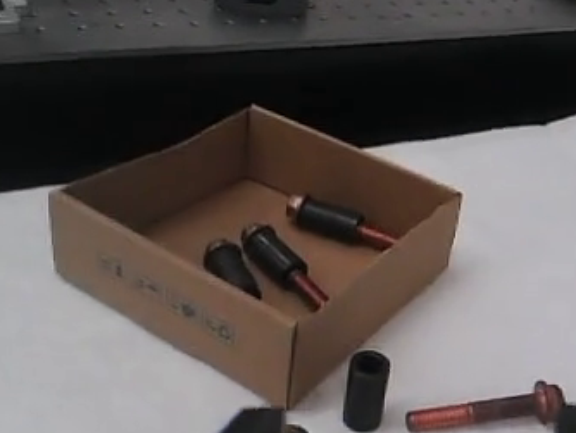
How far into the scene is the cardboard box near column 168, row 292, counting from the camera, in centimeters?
38.5
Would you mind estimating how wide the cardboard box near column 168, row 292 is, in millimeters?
158
